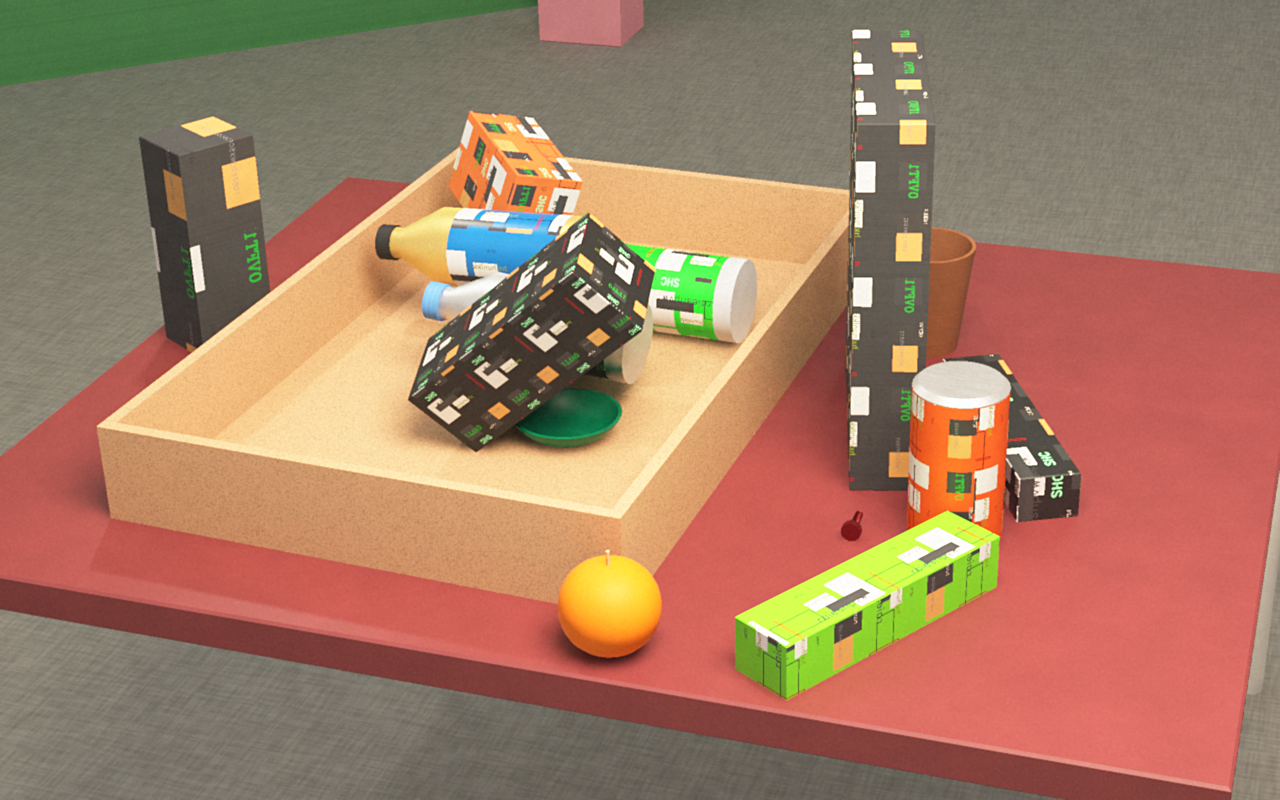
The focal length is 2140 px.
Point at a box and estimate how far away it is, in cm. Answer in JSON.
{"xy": [204, 226], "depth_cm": 174.0}
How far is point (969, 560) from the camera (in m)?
1.41
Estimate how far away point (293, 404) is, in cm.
170.3
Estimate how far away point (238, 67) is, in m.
4.72
